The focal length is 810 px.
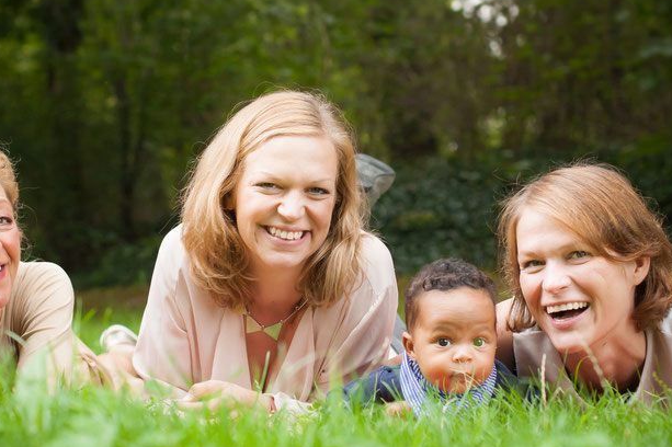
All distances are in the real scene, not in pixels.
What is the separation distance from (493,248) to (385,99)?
3.32 meters

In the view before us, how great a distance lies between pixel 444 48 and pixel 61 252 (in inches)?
247

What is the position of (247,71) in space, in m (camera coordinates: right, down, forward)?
(-1.30, -2.21, 11.74)

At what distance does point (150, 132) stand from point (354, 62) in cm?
317

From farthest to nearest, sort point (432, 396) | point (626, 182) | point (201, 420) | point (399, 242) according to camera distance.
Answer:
point (399, 242) → point (626, 182) → point (432, 396) → point (201, 420)

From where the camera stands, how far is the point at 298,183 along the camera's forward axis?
3.16 m

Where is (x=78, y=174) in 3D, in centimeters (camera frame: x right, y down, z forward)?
(-373, -71, 1154)

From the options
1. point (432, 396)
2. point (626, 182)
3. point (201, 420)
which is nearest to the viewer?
point (201, 420)

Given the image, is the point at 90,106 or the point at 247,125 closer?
the point at 247,125

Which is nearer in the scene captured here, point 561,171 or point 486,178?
point 561,171

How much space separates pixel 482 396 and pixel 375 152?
33.0 ft

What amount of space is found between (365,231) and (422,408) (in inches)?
48.7

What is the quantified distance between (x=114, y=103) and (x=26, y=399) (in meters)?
10.6

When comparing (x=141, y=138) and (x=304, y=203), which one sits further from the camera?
(x=141, y=138)

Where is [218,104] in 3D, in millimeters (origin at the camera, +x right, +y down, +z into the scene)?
(-1730, -1752, 11856)

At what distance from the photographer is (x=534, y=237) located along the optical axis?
3011mm

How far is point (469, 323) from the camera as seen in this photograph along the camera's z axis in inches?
121

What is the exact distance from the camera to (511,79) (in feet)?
39.6

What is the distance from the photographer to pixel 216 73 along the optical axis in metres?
11.5

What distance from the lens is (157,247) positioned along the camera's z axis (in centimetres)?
1136

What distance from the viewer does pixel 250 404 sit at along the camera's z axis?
2583mm

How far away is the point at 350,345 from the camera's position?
356 cm

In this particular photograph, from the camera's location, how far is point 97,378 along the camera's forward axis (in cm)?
332
